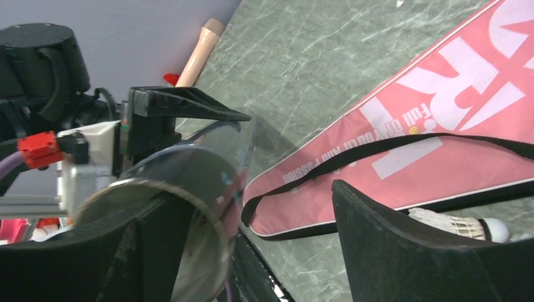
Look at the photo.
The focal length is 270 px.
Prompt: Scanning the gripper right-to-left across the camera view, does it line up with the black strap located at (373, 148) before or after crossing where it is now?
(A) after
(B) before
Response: (B)

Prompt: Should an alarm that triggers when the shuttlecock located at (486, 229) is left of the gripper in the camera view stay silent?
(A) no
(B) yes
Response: (B)

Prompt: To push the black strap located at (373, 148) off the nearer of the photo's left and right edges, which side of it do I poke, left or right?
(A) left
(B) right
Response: (A)

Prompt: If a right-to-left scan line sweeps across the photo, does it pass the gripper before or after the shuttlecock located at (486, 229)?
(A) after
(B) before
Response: (A)

